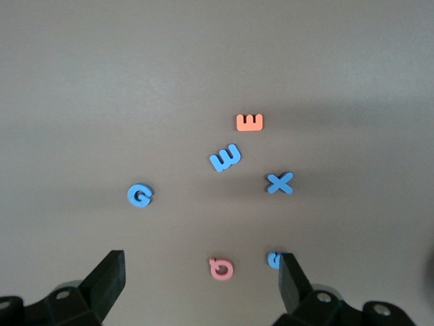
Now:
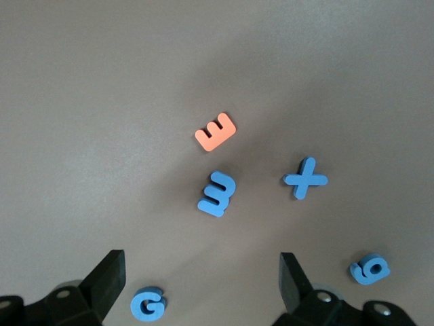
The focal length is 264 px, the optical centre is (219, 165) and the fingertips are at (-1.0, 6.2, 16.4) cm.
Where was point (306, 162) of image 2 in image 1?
[287, 174]
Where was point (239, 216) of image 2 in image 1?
[229, 179]
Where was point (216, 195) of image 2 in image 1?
[225, 158]
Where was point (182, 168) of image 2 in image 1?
[215, 129]
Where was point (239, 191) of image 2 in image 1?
[238, 164]
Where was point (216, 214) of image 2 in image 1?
[217, 169]
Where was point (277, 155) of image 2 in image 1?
[273, 159]
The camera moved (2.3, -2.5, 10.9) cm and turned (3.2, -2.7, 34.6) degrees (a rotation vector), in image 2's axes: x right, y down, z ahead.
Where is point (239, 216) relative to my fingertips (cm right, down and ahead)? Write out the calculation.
In image 1: (229, 179)
Lens distortion: small
With the camera's turn undone = (229, 179) rotated by (-3.2, 2.7, -34.6) degrees = (251, 181)
Parallax in y = 181 − 216 = -35 px
Pixels from centre = 181 − 165 = 16 px
Depth = (focal length × move down − pixels from centre × move ahead) ÷ parallax = (264 × (-2.5) − 16 × 10.9) ÷ (-35) = (-660 − 174.4) ÷ (-35) = -834.4 ÷ (-35) = 23.8 cm
Right of the camera = (x − centre x) × depth ÷ focal length = (239 − 219) × 23.8 ÷ 264 = 1.8 cm
Down from the camera = (y − centre y) × depth ÷ focal length = (216 − 165) × 23.8 ÷ 264 = 4.6 cm
From the fingertips = (right, down, depth) − fingertips = (1.8, 4.6, 23.8) − (-1.0, 6.2, 16.4) = (2.8, -1.6, 7.4) cm
Between the fingers? no
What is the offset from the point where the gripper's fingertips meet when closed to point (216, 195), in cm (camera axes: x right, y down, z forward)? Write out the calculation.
In image 1: (225, 158)
Lens distortion: small
With the camera's turn undone = (225, 158) rotated by (-3.2, 2.7, -34.6) degrees = (236, 166)
Parallax in y = 166 − 195 = -29 px
Pixels from centre = 166 − 165 = 1 px
Depth = (focal length × move down − pixels from centre × move ahead) ÷ parallax = (264 × (-2.5) − 1 × 10.9) ÷ (-29) = (-660 − 10.9) ÷ (-29) = -670.9 ÷ (-29) = 23.1 cm
Right of the camera = (x − centre x) × depth ÷ focal length = (216 − 219) × 23.1 ÷ 264 = -0.3 cm
Down from the camera = (y − centre y) × depth ÷ focal length = (195 − 165) × 23.1 ÷ 264 = 2.6 cm
From the fingertips = (right, down, depth) − fingertips = (-0.3, 2.6, 23.1) − (-1.0, 6.2, 16.4) = (0.7, -3.6, 6.7) cm
Between the fingers? no
